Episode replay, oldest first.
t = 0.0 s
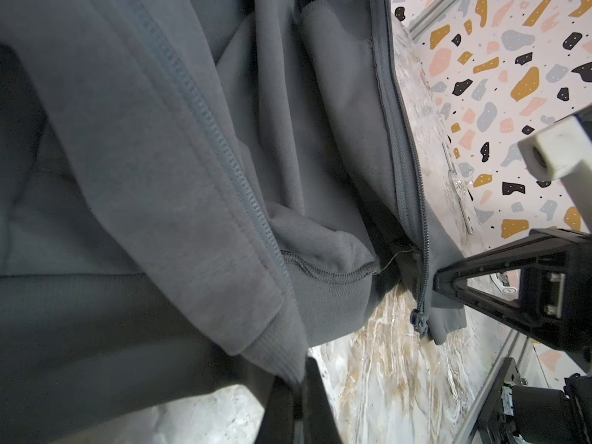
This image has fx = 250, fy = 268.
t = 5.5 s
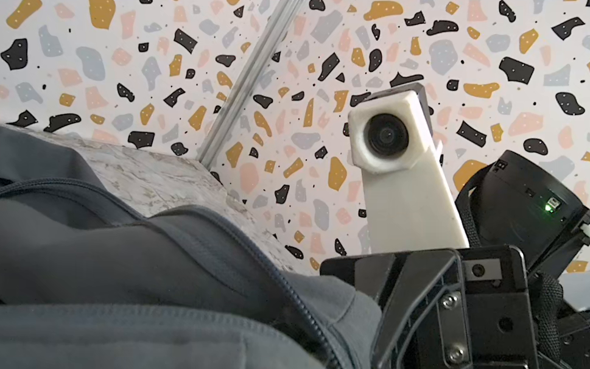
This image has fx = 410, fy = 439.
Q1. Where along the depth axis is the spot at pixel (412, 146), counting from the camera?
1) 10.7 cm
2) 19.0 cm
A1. 2

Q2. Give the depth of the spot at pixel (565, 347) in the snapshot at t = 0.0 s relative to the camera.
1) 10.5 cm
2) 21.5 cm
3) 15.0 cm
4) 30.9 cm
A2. 3

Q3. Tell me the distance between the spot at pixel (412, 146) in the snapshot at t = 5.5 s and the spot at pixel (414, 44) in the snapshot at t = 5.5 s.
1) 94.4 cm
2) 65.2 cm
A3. 2

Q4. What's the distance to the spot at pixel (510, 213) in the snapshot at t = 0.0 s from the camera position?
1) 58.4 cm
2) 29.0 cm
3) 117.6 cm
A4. 1

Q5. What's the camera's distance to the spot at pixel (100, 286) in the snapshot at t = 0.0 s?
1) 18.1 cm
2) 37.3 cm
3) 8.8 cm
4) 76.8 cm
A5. 3

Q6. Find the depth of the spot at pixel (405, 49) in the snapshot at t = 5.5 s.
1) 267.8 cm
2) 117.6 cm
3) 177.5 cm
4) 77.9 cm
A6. 4

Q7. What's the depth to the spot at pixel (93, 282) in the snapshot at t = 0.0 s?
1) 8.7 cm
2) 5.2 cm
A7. 1

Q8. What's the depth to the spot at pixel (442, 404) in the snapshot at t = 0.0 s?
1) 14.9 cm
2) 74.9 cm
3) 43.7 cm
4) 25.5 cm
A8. 4

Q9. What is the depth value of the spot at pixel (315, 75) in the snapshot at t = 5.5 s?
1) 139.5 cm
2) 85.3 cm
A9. 2

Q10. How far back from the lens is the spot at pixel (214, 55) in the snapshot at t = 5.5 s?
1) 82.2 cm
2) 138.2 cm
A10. 1

